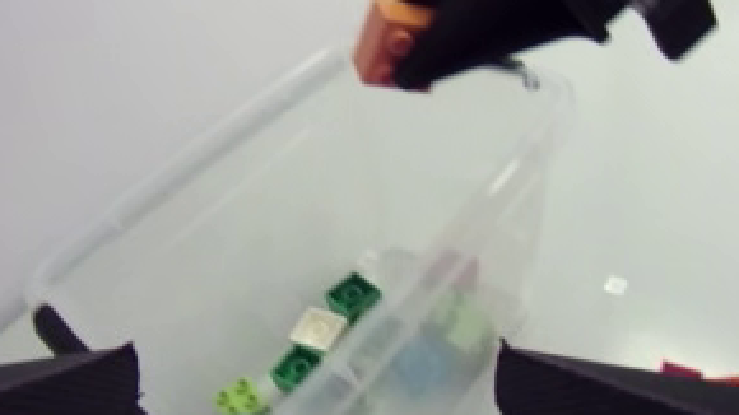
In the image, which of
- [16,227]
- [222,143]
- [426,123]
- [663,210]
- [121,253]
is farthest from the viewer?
[16,227]

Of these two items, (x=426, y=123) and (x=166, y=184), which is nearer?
(x=166, y=184)

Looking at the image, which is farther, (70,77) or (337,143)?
(70,77)

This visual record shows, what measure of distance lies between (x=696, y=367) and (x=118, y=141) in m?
0.577

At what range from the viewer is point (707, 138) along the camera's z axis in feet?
1.688

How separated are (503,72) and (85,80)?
41.8 centimetres

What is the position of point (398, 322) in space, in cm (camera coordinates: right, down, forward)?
(1.2, 4.4, 21.8)

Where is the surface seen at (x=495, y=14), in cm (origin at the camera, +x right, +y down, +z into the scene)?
(4.5, -6.7, 19.0)

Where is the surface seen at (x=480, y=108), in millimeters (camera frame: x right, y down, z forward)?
(71, -63, 360)

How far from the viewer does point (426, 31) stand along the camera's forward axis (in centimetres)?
20.4

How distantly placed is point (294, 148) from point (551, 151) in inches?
7.08

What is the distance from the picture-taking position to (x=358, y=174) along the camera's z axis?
44.3cm

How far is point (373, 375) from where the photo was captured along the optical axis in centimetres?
21.0

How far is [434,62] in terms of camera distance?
20.6cm

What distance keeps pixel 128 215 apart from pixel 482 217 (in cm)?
19.8

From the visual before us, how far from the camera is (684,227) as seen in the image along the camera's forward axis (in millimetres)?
439

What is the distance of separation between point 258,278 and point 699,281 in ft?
1.098

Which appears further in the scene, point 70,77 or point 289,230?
point 70,77

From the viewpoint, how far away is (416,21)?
214 mm

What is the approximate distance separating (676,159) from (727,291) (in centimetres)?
16.5

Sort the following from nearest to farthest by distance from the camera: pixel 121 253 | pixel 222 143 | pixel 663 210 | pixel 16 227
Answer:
pixel 121 253
pixel 222 143
pixel 663 210
pixel 16 227

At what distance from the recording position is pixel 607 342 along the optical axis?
37.8 cm

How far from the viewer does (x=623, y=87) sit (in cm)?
61.2
